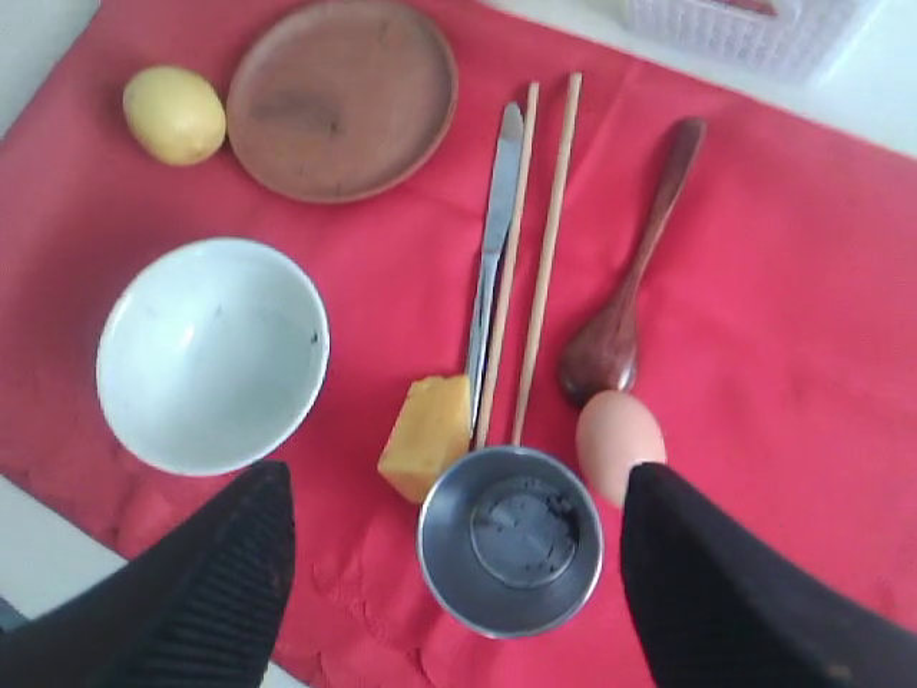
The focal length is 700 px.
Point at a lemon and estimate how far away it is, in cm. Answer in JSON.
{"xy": [174, 108], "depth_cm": 42.2}
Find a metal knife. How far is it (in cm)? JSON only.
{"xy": [507, 161], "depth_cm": 42.3}
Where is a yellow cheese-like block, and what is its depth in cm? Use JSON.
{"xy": [431, 433], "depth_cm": 35.6}
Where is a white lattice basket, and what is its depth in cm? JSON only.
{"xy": [784, 39], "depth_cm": 37.8}
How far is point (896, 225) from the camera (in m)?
0.370
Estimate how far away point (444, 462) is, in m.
0.341
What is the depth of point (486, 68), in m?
0.440
